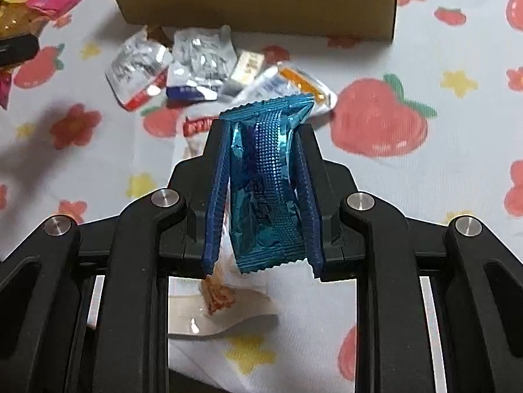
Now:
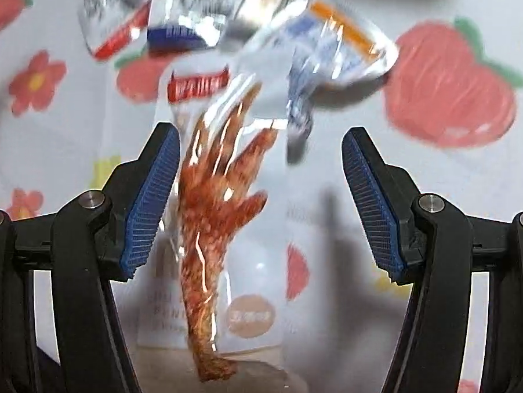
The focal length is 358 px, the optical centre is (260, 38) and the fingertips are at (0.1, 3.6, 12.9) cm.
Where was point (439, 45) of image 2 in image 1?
[371, 93]
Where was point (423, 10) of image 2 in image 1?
[362, 70]
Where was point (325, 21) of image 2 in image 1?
[289, 80]
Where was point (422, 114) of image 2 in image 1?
[356, 136]
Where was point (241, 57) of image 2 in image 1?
[234, 104]
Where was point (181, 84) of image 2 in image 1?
[192, 124]
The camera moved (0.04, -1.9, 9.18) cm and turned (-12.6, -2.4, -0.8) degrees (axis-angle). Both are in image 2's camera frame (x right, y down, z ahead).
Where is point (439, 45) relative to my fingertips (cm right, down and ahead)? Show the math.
Same point in image 1: (371, 93)
Lens distortion: too large to triangulate
Depth by eye: about 18.0 cm
Right of the camera: about 9.9 cm
Down from the camera: about 0.4 cm
From the fingertips = (right, down, depth) - fingertips = (9.9, 0.4, 18.0) - (0.1, 3.6, 12.9) = (9.8, -3.2, 5.1) cm
Between the fingers? no
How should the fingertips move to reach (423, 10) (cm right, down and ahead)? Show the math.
Same point in image 1: (362, 70)
Lens distortion: too large to triangulate
Depth by eye: about 19.8 cm
Right of the camera: about 9.8 cm
Down from the camera: about -1.7 cm
From the fingertips = (right, down, depth) - fingertips = (9.8, -1.7, 19.8) - (0.1, 3.6, 12.9) = (9.7, -5.3, 6.9) cm
Between the fingers? no
